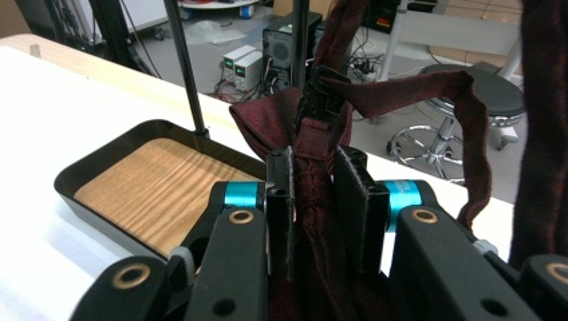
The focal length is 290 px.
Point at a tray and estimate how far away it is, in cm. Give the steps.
Position in the image: (134, 189)
Endpoints: (95, 227), (210, 139)
Apparent size = √((210 − 95)² + (227 − 139)²) = 145 px
Physical size ≈ 10.4 cm
Distance = focal length × physical size ÷ apparent size = 290 × 10.4 ÷ 145 = 20.8 cm
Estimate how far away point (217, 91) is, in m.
1.658
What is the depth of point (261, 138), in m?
0.155
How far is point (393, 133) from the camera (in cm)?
142.0
